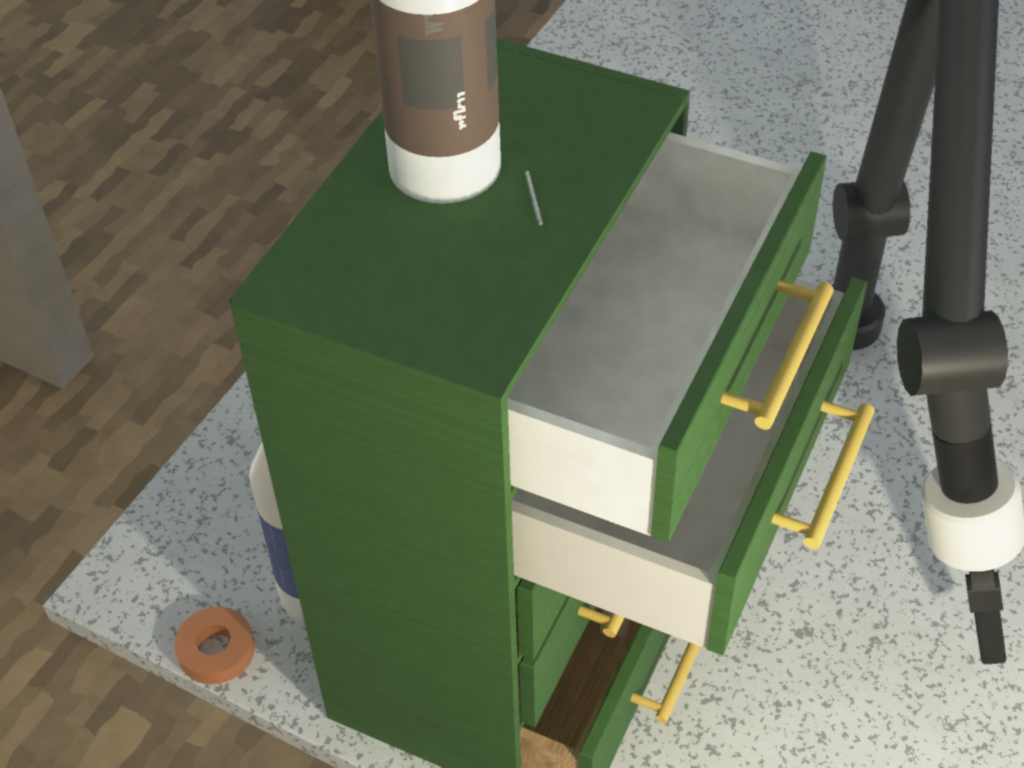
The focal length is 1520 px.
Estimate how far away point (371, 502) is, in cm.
104.7
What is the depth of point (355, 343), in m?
0.926
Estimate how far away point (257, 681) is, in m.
1.381
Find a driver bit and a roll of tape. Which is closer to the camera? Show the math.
Driver bit: pixel (533, 198), depth ≈ 100.3 cm
Roll of tape: pixel (223, 660), depth ≈ 137.4 cm
Compare the depths: 100.3 < 137.4
Closer: driver bit
